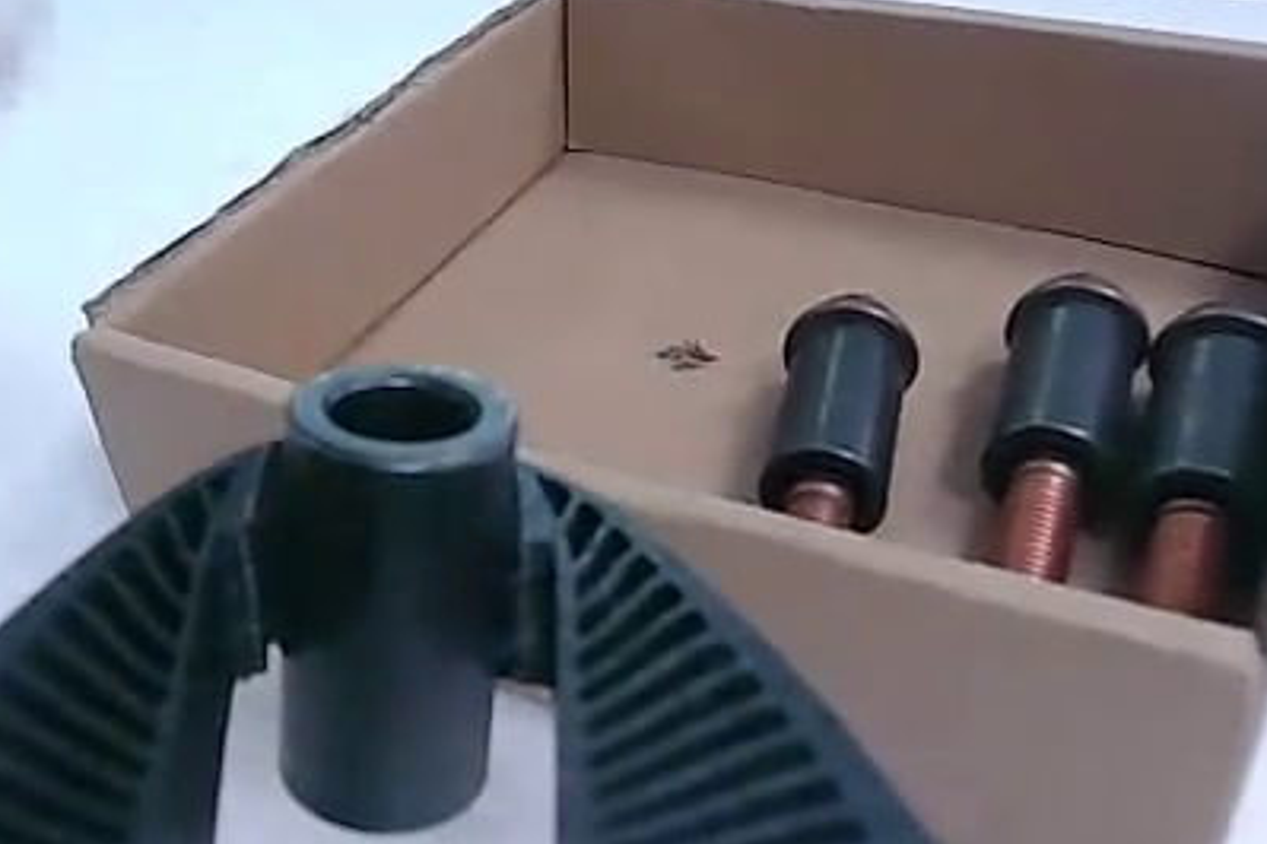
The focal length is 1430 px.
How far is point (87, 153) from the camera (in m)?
0.442
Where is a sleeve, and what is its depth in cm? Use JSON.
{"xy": [392, 661], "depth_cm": 11.5}
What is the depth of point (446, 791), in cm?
12.3
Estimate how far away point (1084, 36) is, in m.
0.248
